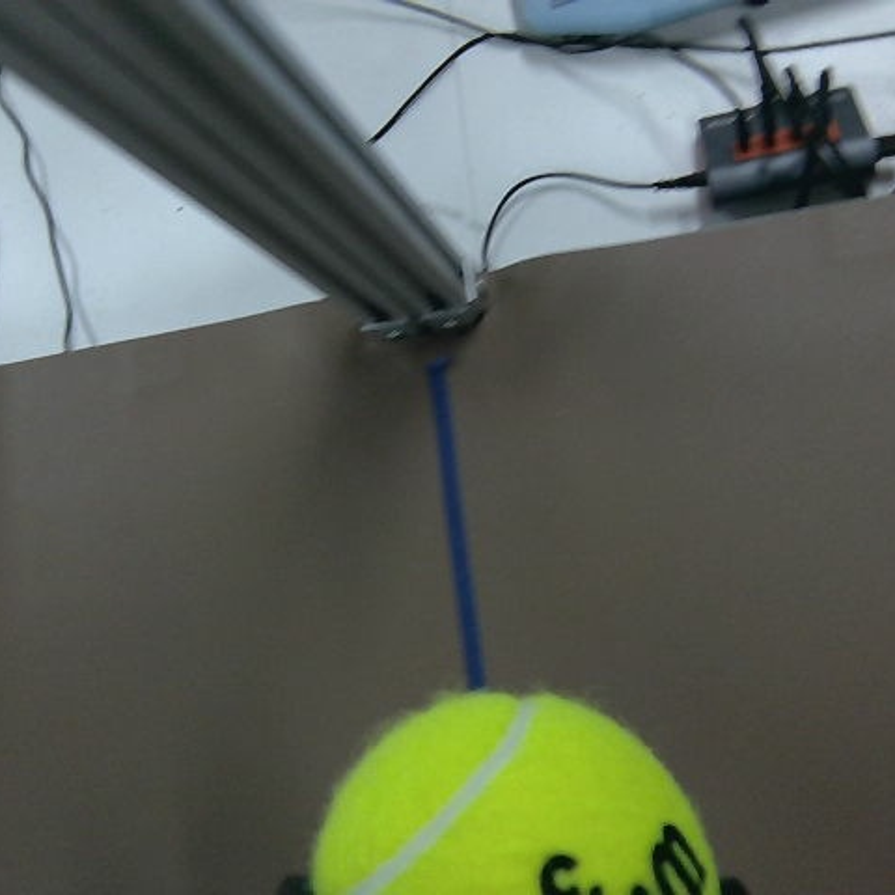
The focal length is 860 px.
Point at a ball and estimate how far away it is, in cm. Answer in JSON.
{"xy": [496, 793], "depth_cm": 13.0}
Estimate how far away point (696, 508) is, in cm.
42.5
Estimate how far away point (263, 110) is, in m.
0.273
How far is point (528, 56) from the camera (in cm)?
60.9
